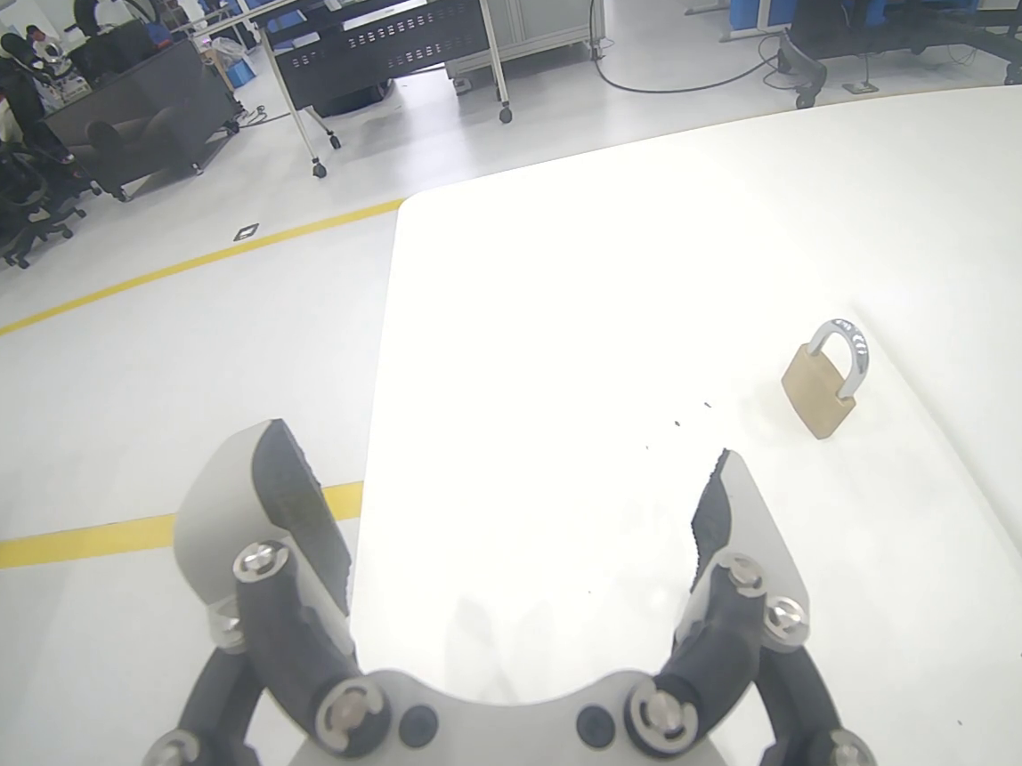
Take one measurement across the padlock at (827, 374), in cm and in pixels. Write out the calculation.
Real size ≈ 3.9 cm
Edge pixels: (798, 350), (852, 395)
Size in the image = √((852 − 798)² + (395 − 350)²) = 70 px
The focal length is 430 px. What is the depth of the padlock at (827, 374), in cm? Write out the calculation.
Depth = focal length × real size ÷ size in the image = 430 × 3.9 ÷ 70 = 24.0 cm
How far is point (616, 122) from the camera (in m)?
1.885
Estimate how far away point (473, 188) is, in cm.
45.3
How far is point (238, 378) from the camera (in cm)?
146.4
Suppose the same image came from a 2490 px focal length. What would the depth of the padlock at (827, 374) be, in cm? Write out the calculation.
Depth = focal length × real size ÷ size in the image = 2490 × 3.9 ÷ 70 = 138.7 cm
